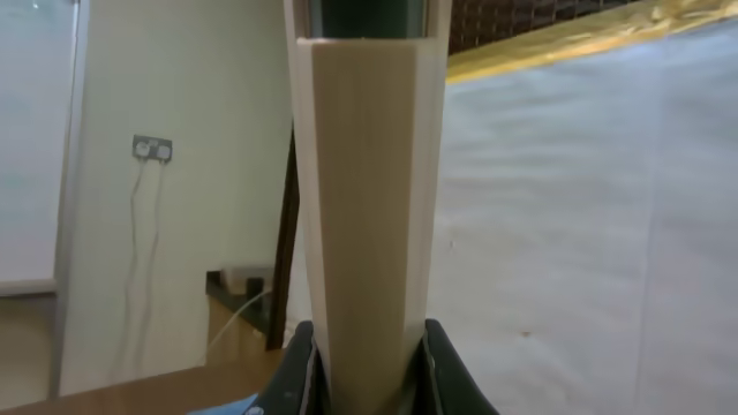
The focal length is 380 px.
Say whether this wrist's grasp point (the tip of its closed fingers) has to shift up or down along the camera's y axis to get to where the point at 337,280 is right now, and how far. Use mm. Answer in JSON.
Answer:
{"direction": "up", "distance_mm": 18}

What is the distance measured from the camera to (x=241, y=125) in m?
1.884

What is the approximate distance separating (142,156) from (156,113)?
0.644 feet

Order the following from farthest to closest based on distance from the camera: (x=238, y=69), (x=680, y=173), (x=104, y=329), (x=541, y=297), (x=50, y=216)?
(x=238, y=69), (x=104, y=329), (x=50, y=216), (x=541, y=297), (x=680, y=173)

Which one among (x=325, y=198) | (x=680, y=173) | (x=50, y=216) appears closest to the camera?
(x=325, y=198)

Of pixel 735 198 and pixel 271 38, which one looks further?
pixel 271 38

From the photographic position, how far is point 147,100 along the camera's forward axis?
160.1 centimetres

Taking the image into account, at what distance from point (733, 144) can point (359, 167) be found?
1.812 ft

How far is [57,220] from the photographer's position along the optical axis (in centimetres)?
127.1

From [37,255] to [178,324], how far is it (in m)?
0.679

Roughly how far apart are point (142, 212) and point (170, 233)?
14.8cm

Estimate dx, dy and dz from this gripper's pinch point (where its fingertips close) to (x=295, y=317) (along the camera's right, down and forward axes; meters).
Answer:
(-0.205, 0.282, 0.993)

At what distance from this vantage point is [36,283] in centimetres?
122.4

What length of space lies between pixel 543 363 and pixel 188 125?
1.707m

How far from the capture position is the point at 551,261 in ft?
1.827

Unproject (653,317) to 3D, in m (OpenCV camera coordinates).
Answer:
(0.350, 0.132, 0.458)

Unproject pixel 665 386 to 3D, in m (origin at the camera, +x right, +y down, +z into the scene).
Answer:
(0.353, 0.209, 0.442)

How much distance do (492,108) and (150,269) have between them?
1615mm

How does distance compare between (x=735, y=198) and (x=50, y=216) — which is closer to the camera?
(x=735, y=198)

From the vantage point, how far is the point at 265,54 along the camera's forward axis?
1.950m

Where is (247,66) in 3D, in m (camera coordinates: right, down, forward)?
(-0.599, -0.720, 1.889)

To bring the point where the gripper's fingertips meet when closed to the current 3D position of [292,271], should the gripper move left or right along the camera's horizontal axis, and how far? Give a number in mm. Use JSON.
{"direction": "left", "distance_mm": 223}

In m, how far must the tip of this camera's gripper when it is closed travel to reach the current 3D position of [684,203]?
0.516

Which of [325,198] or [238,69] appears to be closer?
[325,198]

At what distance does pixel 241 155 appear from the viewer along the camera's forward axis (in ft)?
6.219

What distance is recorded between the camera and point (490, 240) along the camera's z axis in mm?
635

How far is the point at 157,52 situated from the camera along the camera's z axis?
1614mm
